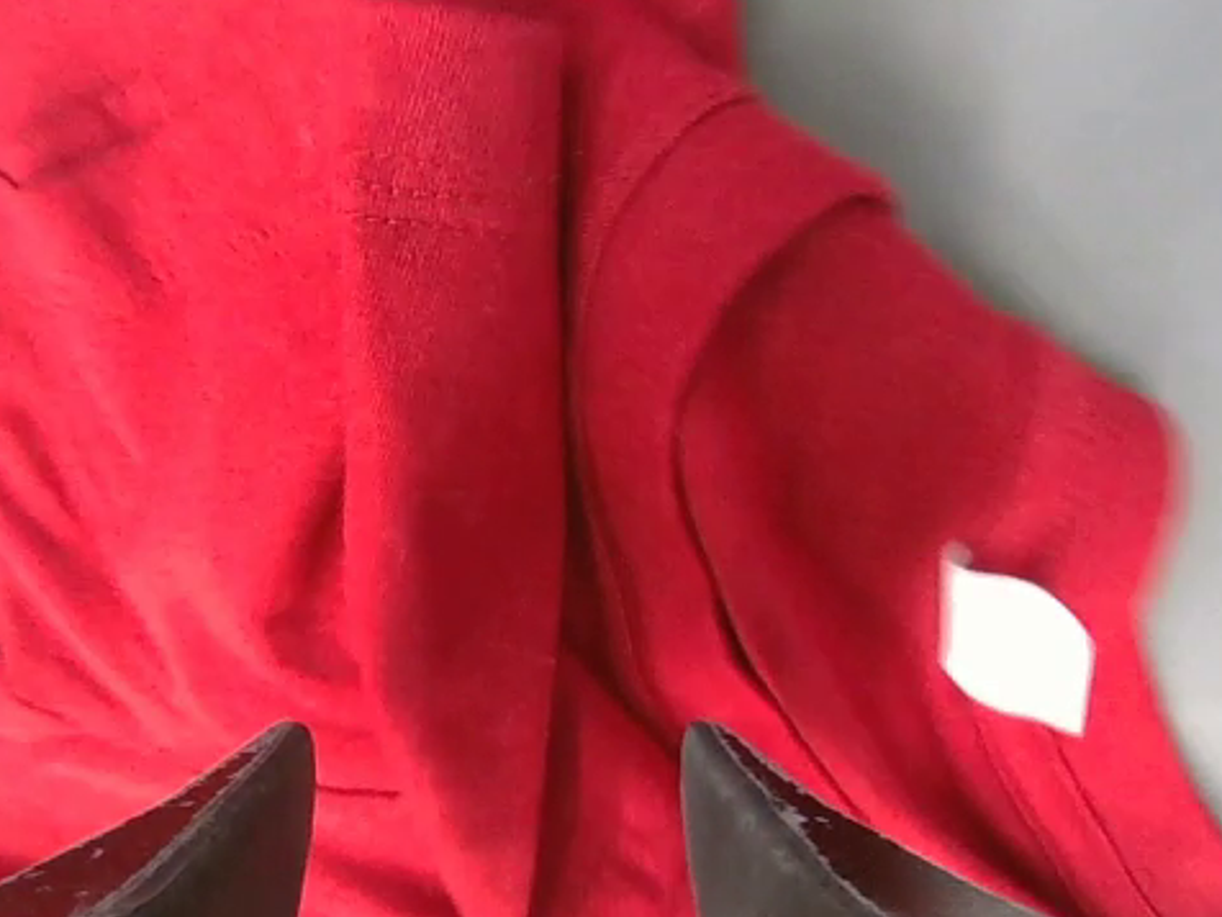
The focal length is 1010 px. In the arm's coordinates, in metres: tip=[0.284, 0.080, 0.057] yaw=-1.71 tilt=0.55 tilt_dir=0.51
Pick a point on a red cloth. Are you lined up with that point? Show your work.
Red cloth: at (409, 373)
Going straight down, the gripper lands at: (544, 672)
Error right in the image ≈ -0.018 m
Error up in the image ≈ 0.050 m
Image right, in the arm's axes = (cos(yaw), sin(yaw)) = (cos(-1.71), sin(-1.71)) = (-0.139, -0.990)
Image up, in the arm's axes = (-sin(yaw), cos(yaw)) = (0.990, -0.139)
Move = error right × image right + error up × image up = -0.018 × (-0.139, -0.990) + 0.050 × (0.990, -0.139) = (0.052, 0.011) m
Target = tip + move = (0.284, 0.080) + (0.052, 0.011) = (0.336, 0.091) m
Length of the move = √(0.052² + 0.011²) = 0.053 m
Lined up (within 0.02 m)? 0.053 ≥ 0.02, so no
